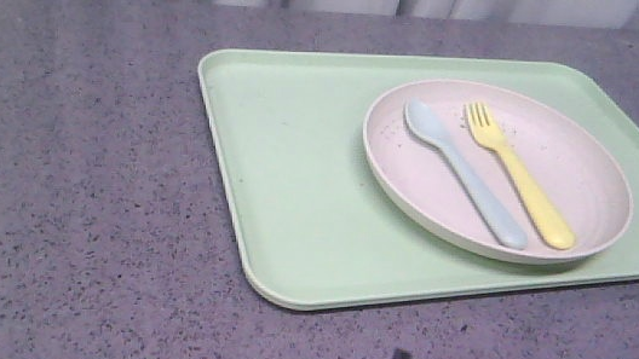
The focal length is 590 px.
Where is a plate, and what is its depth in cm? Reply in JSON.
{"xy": [576, 172], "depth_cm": 46.7}
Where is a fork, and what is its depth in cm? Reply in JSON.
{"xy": [550, 223], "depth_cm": 41.4}
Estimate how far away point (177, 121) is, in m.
0.436
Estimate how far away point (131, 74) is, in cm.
46.3
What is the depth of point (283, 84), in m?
0.491
